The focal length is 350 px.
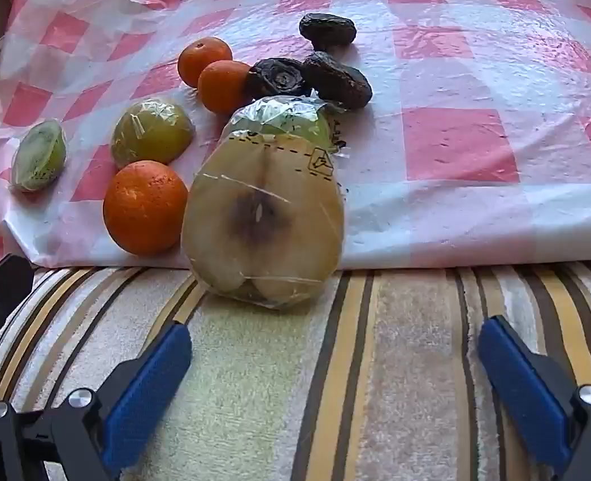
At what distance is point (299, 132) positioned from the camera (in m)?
0.140

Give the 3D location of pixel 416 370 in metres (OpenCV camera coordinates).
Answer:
(0.037, 0.041, 0.099)

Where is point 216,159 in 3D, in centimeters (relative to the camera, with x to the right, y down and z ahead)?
(-3.0, -2.9, 12.4)

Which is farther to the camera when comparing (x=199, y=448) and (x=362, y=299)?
(x=362, y=299)

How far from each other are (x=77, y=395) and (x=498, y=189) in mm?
175

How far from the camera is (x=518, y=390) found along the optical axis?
0.073m

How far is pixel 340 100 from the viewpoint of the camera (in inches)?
6.74

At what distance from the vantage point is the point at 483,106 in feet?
0.548

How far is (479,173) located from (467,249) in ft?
0.140

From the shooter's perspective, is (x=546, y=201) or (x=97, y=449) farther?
(x=546, y=201)

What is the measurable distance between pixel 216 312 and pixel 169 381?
38 millimetres

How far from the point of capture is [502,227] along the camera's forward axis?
0.128 metres

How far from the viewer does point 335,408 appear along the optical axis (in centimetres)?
9.5

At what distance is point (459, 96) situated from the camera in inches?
6.89

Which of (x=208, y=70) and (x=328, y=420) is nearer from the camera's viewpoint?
(x=328, y=420)

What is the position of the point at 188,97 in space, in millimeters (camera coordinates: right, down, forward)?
(-83, -106, 240)

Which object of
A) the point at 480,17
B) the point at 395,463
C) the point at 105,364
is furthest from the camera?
the point at 480,17

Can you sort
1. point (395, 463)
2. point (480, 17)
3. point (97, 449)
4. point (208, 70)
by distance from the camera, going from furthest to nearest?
1. point (480, 17)
2. point (208, 70)
3. point (395, 463)
4. point (97, 449)

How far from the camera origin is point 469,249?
12.8 centimetres

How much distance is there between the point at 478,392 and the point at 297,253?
0.245ft

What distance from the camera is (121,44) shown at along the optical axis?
1.189 feet

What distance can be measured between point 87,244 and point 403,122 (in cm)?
19.5

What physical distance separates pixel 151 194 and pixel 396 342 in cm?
11.6
